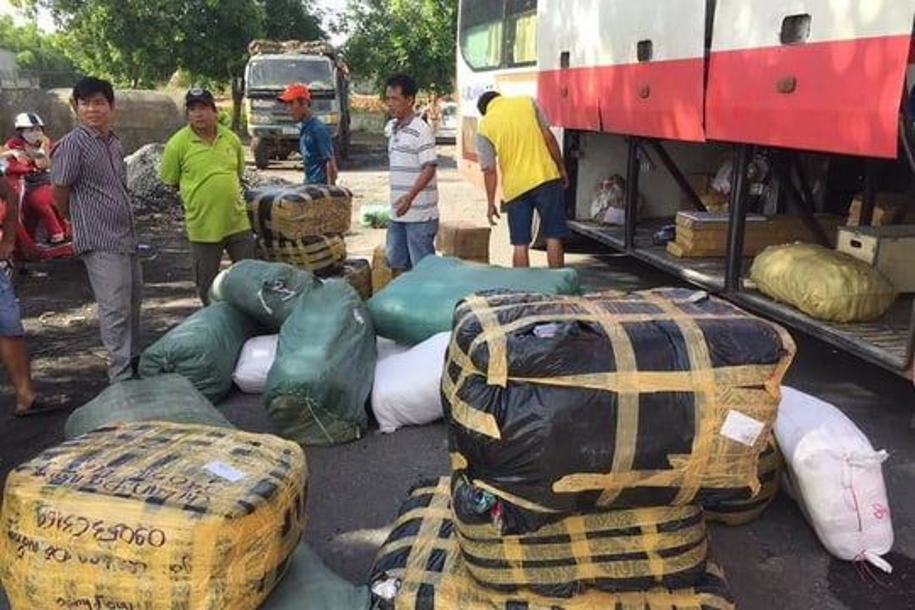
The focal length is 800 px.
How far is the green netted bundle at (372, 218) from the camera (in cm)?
970.3
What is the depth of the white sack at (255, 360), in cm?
419.5
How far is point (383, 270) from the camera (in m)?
5.883
